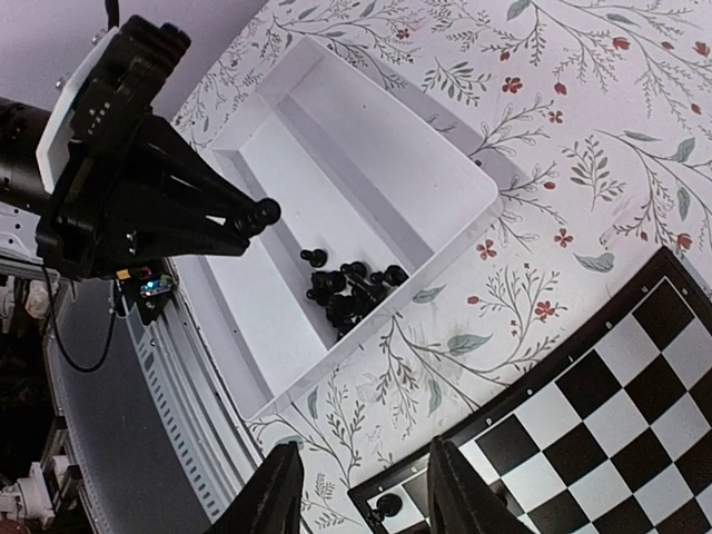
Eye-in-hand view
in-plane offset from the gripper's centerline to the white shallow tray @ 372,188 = Right 11 millimetres, up 14 millimetres
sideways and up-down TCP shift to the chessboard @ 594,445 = Right 141 millimetres, down 88 millimetres
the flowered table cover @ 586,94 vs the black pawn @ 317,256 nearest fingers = The black pawn
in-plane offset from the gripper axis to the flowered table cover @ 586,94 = Right 171 millimetres, up 105 millimetres
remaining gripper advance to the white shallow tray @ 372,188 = 239 millimetres
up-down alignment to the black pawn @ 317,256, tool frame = Down 38 millimetres
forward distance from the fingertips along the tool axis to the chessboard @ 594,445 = 54 millimetres
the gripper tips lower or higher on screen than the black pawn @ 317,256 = Lower
